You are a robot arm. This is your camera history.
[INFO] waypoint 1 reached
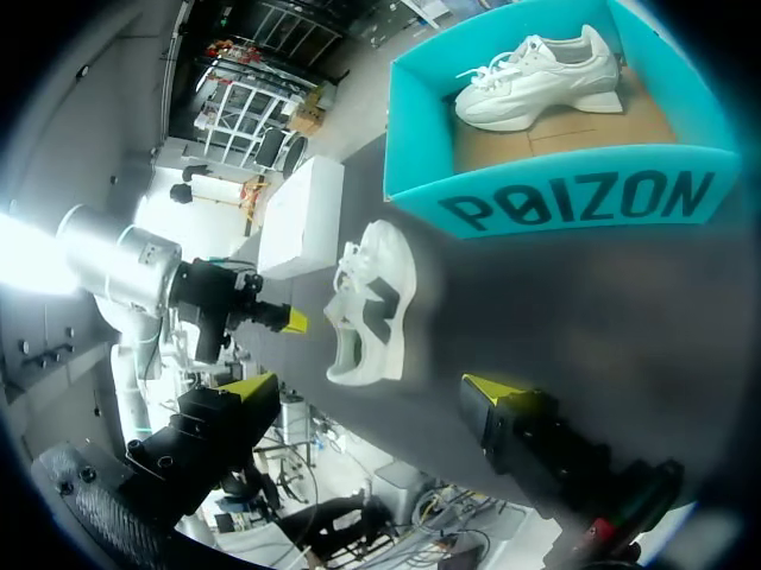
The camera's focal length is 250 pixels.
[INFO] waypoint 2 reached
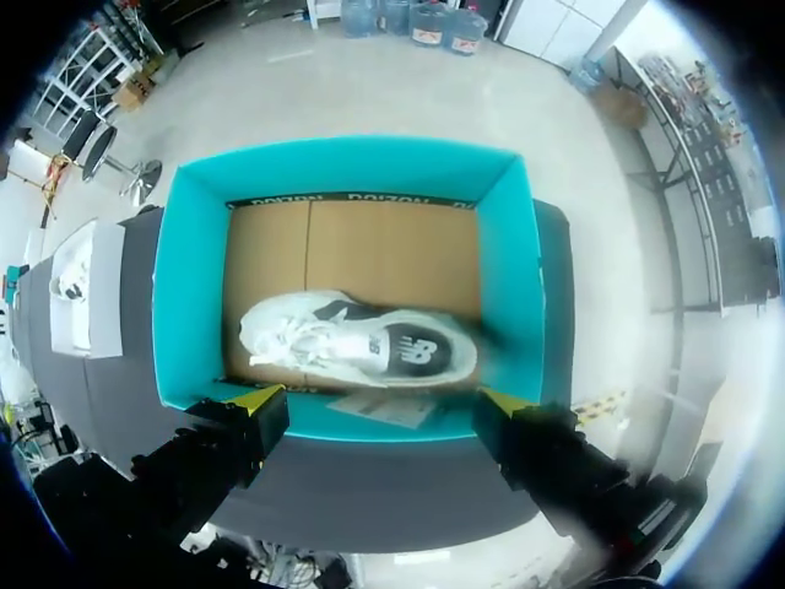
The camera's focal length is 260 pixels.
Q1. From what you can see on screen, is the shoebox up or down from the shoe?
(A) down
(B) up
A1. (B)

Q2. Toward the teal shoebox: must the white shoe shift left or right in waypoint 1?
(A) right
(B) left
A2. (A)

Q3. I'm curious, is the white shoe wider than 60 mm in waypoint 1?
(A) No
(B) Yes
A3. (B)

